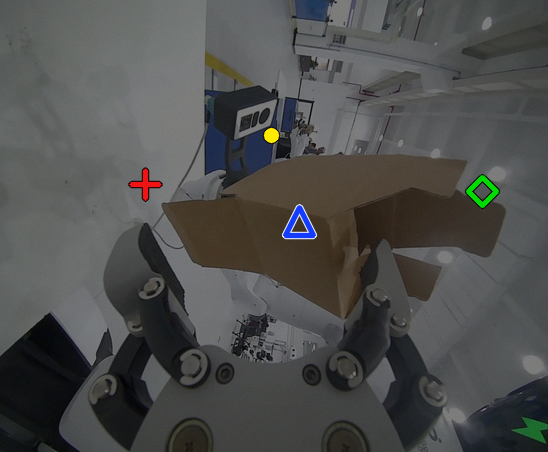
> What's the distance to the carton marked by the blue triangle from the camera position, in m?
0.12 m
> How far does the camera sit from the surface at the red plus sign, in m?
0.37 m
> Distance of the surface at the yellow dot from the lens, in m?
1.03 m
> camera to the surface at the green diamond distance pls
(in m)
3.87 m
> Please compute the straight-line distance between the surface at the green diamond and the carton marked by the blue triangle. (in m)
5.81 m
